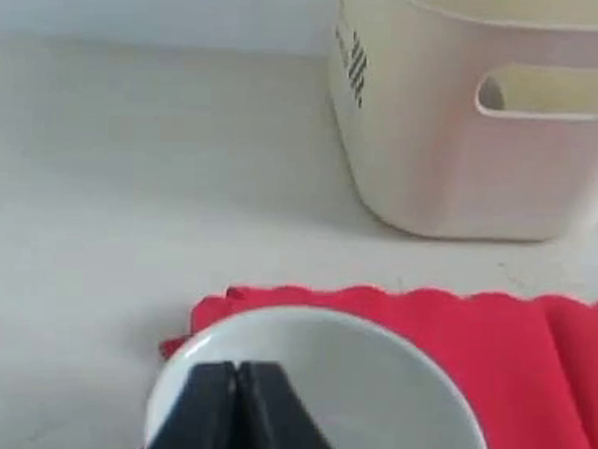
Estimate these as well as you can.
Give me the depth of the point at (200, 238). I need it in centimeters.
about 46.6 cm

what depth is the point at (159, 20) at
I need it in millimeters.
about 650 mm

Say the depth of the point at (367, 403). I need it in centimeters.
about 35.3 cm

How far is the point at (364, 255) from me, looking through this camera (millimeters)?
about 471 mm

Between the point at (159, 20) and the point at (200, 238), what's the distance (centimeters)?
about 26.3 cm

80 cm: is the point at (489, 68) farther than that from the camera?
no

